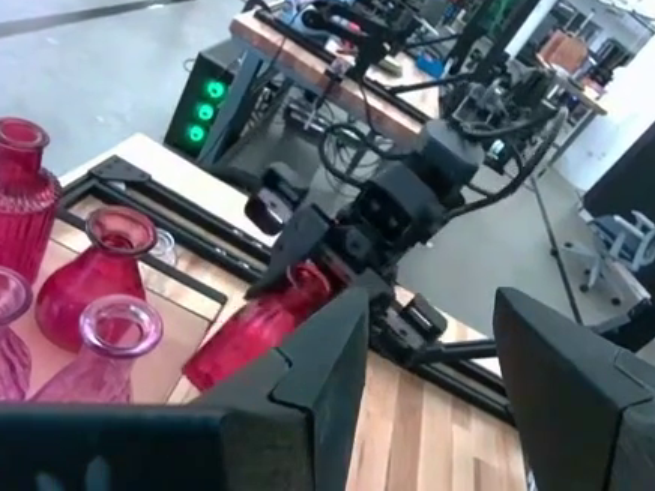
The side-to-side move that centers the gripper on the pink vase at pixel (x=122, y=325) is 135 millimeters left.
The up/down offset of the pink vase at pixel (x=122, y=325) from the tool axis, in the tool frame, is 64 millimeters down.
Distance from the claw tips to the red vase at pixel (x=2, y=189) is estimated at 313 millimeters.
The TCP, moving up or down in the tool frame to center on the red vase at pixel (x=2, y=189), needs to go 25 millimeters down.
